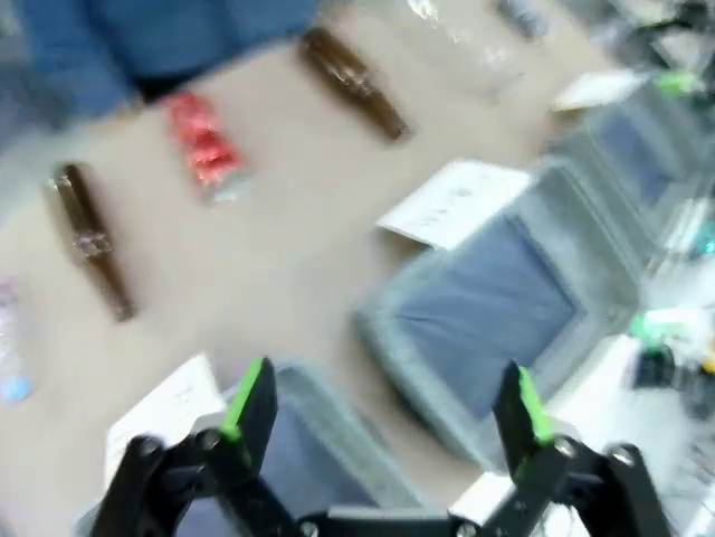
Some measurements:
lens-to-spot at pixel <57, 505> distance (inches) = 12
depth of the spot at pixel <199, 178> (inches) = 15
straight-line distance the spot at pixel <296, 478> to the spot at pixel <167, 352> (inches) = 7
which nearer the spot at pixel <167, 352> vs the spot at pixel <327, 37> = spot at pixel <167, 352>
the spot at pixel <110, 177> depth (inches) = 16
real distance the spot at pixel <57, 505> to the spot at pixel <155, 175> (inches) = 16
